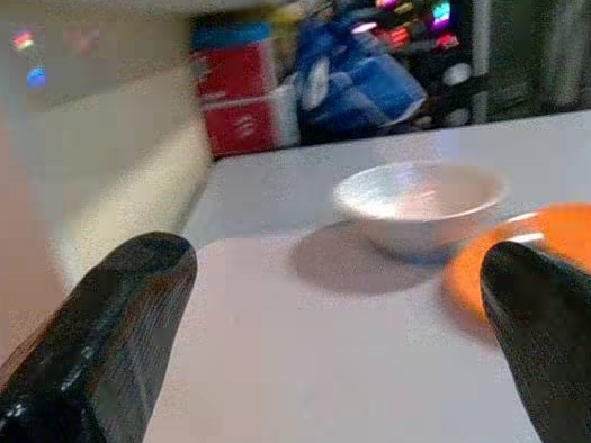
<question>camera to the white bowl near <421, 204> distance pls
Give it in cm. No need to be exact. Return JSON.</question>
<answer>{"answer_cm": 50}</answer>
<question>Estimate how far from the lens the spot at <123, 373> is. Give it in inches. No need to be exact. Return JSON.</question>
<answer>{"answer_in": 3}</answer>
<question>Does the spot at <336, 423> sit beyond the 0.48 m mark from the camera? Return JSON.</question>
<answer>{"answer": false}</answer>
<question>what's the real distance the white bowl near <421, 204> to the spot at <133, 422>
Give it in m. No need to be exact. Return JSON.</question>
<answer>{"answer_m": 0.46}</answer>
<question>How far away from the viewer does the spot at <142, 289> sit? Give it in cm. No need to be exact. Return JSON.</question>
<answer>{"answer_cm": 7}</answer>
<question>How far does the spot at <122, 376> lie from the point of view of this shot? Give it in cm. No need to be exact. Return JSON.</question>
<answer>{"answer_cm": 7}</answer>
